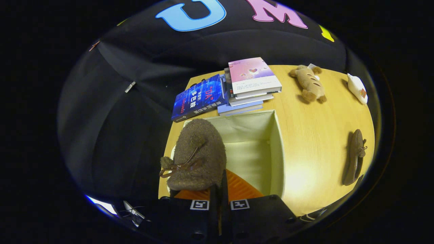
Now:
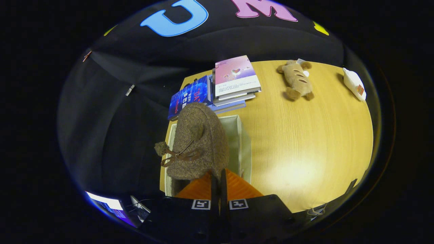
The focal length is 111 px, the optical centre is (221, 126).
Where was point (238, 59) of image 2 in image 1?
[253, 60]
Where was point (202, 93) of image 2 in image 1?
[215, 91]
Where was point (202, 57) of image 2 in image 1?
[211, 57]
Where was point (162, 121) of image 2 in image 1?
[162, 124]
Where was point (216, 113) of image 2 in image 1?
[230, 113]
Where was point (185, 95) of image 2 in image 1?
[193, 93]
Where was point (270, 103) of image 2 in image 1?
[286, 105]
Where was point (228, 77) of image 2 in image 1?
[245, 75]
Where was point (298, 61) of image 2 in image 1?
[309, 66]
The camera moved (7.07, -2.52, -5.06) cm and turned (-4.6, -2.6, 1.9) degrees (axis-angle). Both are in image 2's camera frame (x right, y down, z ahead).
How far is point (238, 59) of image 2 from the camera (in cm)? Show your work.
In image 1: (253, 60)
Lens distortion: too large to triangulate
Depth: about 41.7 cm
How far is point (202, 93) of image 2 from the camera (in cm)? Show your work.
In image 1: (215, 91)
Lens distortion: too large to triangulate
Depth: about 44.6 cm
